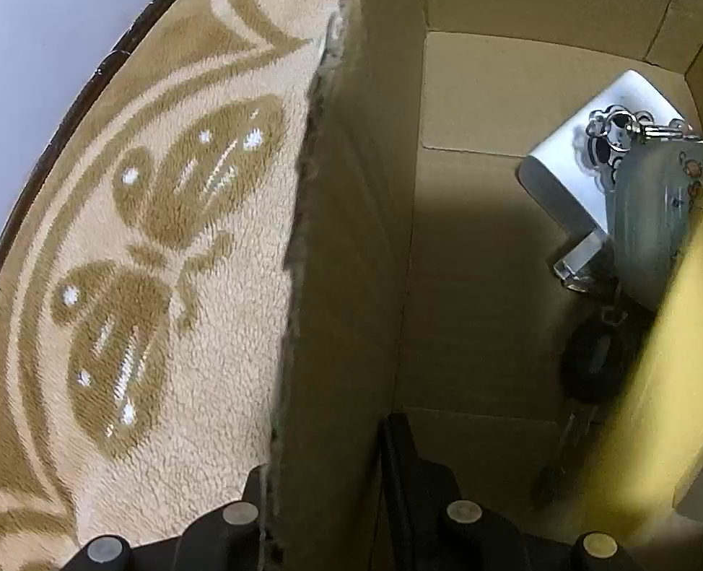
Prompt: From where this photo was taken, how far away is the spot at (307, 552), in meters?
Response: Roughly 0.060 meters.

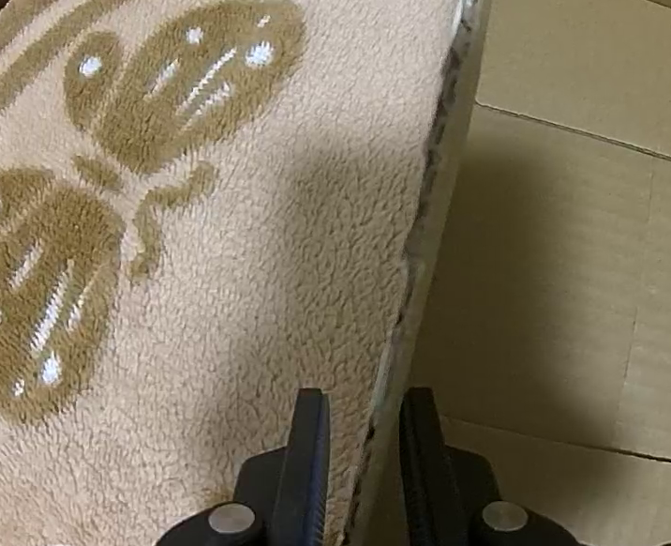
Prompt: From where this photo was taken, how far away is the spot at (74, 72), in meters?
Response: Roughly 0.235 meters.

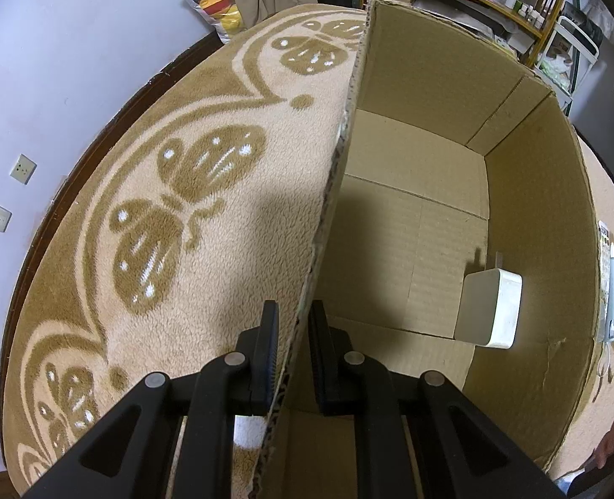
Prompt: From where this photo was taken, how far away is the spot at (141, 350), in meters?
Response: Roughly 0.167 meters.

